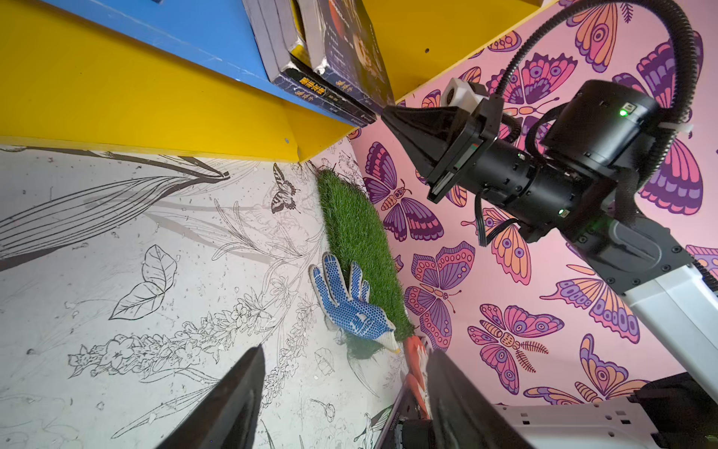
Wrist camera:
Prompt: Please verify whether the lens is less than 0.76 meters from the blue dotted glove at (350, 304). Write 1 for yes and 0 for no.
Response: 1

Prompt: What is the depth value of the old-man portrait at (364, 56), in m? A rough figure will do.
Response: Roughly 0.30 meters.

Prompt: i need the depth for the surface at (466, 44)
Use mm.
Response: It's 341 millimeters away.

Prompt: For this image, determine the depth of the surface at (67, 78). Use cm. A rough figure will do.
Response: 22 centimeters from the camera.

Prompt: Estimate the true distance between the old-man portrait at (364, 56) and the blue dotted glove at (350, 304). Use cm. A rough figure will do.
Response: Roughly 33 centimeters in a straight line.

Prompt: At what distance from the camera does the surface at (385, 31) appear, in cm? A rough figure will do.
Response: Approximately 38 centimeters.

